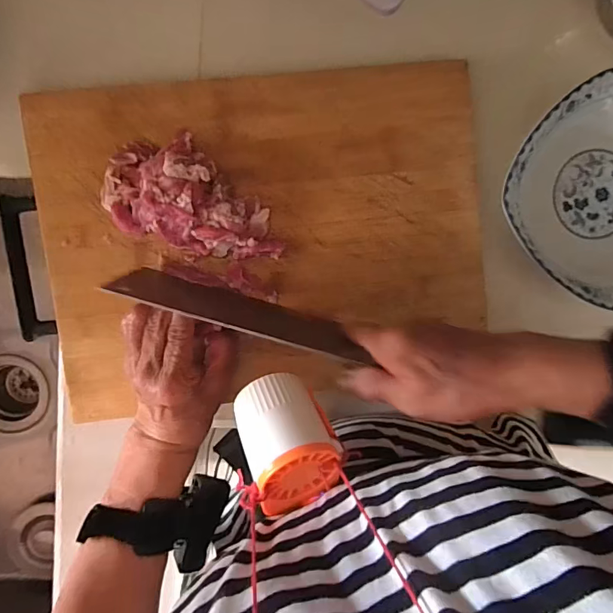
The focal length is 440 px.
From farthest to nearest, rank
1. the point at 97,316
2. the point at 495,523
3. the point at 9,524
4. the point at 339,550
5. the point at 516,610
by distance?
the point at 9,524
the point at 97,316
the point at 339,550
the point at 495,523
the point at 516,610

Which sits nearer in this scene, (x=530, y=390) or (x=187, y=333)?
(x=530, y=390)

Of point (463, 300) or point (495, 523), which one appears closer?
point (495, 523)

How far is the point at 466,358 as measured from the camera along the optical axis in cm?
26.5

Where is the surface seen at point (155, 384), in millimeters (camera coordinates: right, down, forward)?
(-107, 55, 313)

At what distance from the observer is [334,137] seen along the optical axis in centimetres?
37.9

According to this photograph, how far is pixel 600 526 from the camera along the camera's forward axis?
18.6cm

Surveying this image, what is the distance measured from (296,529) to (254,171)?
0.905 feet

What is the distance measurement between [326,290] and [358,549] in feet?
0.709

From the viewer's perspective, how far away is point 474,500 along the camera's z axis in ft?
0.693

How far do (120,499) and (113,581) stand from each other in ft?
0.170

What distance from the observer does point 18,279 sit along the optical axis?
0.375 metres

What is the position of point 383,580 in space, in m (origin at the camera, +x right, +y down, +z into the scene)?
(0.035, 0.125, 0.203)

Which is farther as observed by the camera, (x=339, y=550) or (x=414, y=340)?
(x=414, y=340)

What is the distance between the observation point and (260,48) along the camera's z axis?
407 millimetres

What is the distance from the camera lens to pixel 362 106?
37.8 cm

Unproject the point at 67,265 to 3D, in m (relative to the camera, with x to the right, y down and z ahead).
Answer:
(-0.198, -0.035, 0.368)

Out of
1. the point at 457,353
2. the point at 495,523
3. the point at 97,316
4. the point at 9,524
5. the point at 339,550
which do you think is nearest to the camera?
the point at 495,523

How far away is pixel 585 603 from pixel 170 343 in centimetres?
27.2

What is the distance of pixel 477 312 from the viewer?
40.1 centimetres

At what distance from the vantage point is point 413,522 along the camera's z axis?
216 mm

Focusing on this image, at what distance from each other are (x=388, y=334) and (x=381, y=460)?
9.8cm
